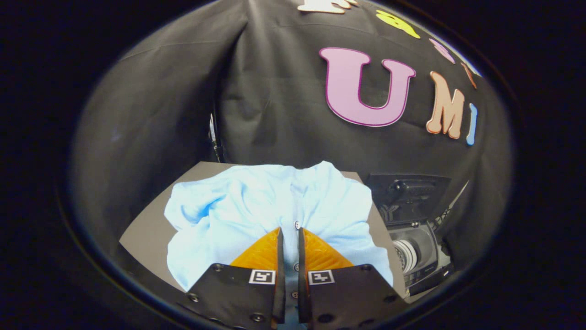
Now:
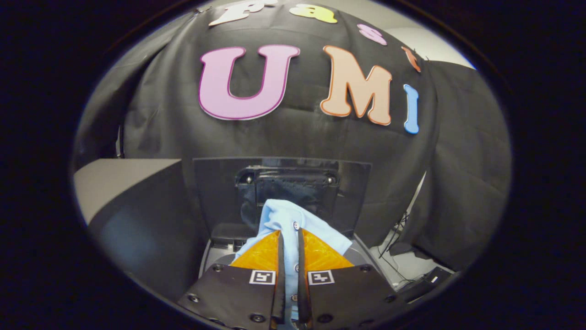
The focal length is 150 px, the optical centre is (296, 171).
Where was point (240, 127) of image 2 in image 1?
[365, 132]
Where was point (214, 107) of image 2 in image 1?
[344, 110]
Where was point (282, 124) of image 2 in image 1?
[396, 133]
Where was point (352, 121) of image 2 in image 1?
[438, 135]
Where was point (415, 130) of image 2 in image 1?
[472, 142]
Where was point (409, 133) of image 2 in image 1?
[468, 144]
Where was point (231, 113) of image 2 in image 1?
[360, 118]
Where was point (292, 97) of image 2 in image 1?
[406, 113]
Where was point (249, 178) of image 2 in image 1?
[398, 187]
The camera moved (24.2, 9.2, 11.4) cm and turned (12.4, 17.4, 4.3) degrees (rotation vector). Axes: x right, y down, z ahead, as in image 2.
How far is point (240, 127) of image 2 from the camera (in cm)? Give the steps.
Same point in image 1: (365, 132)
Lens distortion: too large to triangulate
Depth by eye: about 40.0 cm
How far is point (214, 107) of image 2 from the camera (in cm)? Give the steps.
Same point in image 1: (344, 110)
Lens distortion: too large to triangulate
Depth by eye: about 35.9 cm
